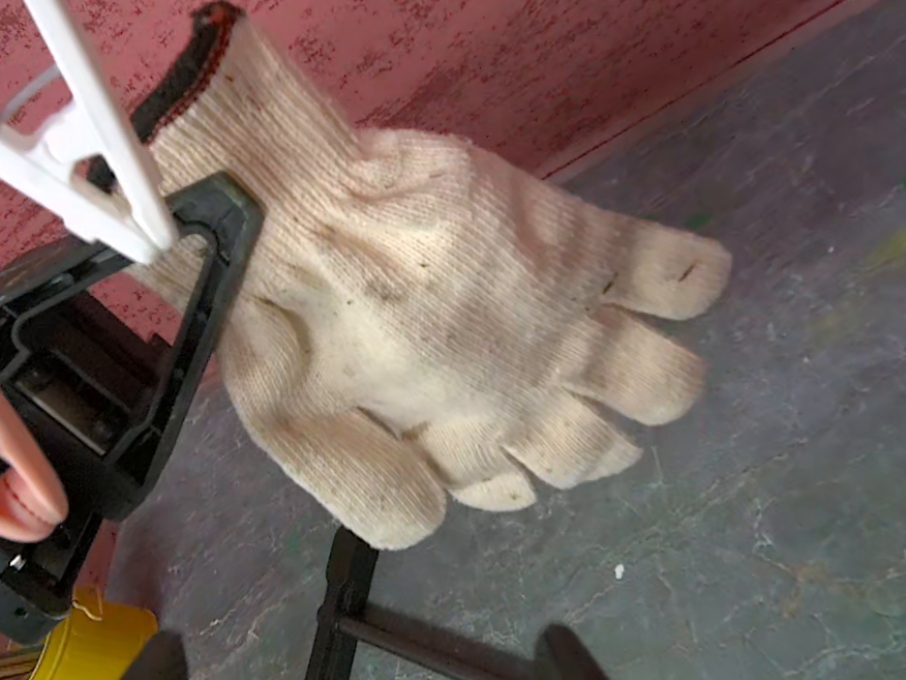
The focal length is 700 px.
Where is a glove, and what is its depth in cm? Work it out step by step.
Position in the image: (432, 350)
Endpoints: (303, 486), (470, 144)
Apparent span = sqrt((470 - 303)^2 + (486 - 144)^2) = 381 px
Real span ≈ 10.5 cm
Depth = focal length * real span / apparent span = 700 * 10.5 / 381 = 19.3 cm
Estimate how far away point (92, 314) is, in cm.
19.2
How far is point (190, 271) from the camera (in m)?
0.182
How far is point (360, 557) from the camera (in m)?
0.533
